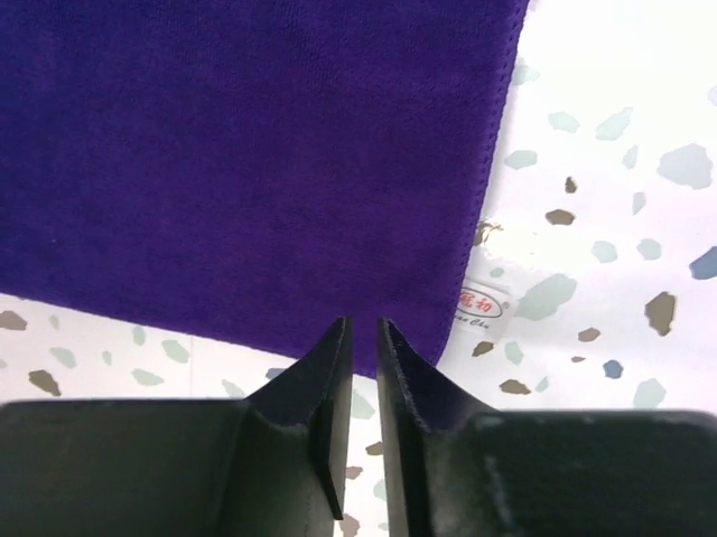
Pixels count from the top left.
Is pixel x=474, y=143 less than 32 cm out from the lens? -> yes
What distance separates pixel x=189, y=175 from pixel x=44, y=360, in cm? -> about 14.7 cm
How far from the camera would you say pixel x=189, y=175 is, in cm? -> about 17.7 cm
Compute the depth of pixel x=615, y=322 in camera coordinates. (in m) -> about 0.181 m
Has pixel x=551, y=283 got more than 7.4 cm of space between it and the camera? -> yes
